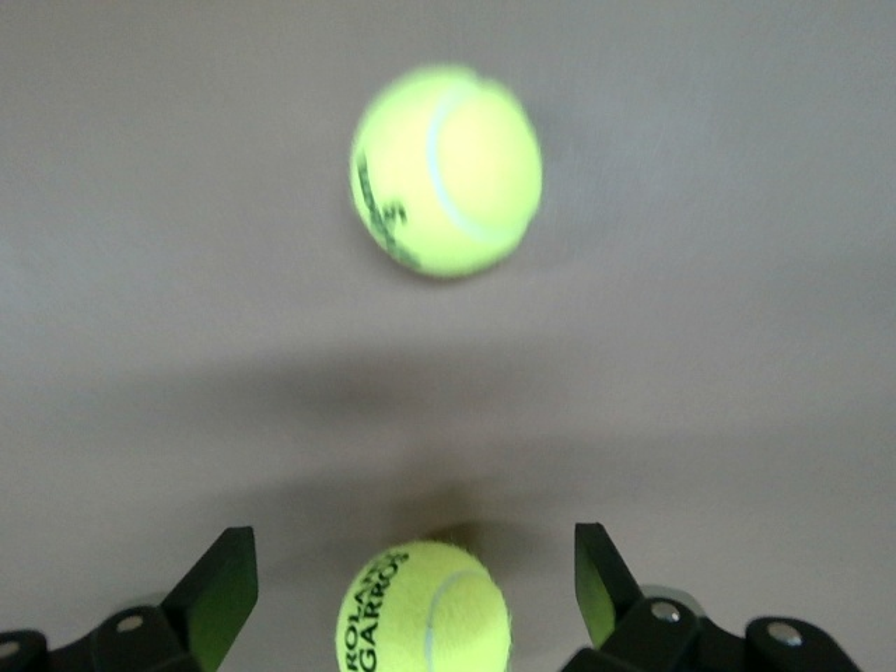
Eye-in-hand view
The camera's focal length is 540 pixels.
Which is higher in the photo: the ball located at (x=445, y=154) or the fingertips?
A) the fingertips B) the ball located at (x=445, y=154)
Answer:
B) the ball located at (x=445, y=154)
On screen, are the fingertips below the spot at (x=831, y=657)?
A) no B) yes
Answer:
A) no
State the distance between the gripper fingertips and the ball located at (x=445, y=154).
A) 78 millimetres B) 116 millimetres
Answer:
B) 116 millimetres
